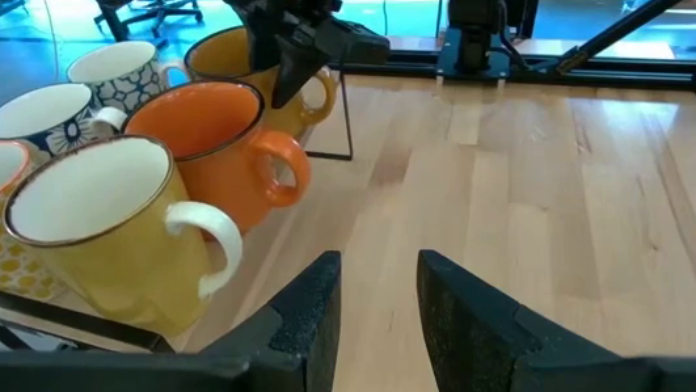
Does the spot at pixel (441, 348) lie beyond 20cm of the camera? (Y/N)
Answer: N.
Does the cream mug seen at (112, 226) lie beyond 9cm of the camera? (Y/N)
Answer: Y.
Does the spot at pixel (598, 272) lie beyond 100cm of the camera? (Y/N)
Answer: N.
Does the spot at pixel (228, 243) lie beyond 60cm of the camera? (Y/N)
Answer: N.
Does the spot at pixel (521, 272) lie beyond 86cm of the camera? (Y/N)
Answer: N.
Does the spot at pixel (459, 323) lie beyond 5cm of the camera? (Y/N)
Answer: Y.
